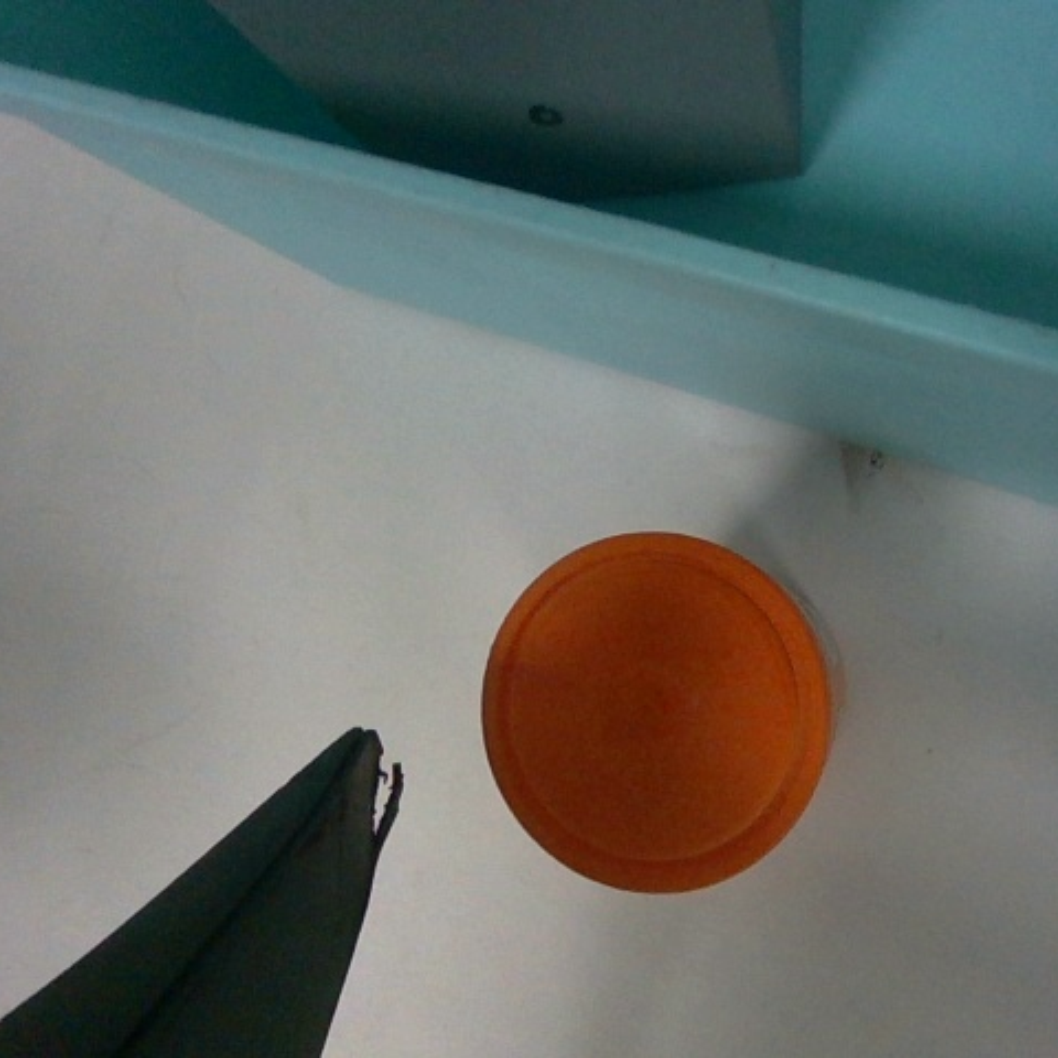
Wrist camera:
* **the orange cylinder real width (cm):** 5
